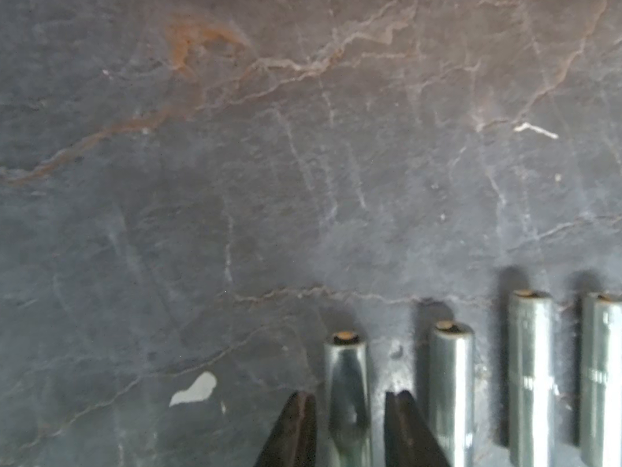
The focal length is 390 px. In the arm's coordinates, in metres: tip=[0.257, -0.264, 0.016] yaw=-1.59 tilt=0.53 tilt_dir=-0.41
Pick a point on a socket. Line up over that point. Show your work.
Socket: pixel (347, 396)
Going straight down, the gripper lands at: (347, 402)
Gap right in the image ~ 0.001 m
Gap up in the image ~ 0.002 m
Image right, in the arm's axes = (cos(yaw), sin(yaw)) = (cos(-1.59), sin(-1.59)) = (-0.019, -1.000)
Image up, in the arm's axes = (-sin(yaw), cos(yaw)) = (1.000, -0.019)
Move = gap right * image right + gap up * image up = 0.001 * (-0.019, -1.000) + 0.002 * (1.000, -0.019) = (0.002, -0.001) m
New position = tip + move = (0.257, -0.264) + (0.002, -0.001) = (0.259, -0.265) m
Distance to move = sqrt(0.002**2 + (-0.001)**2) = 0.002 m
Lined up already (within 0.02 m)? 0.002 < 0.02, so yes
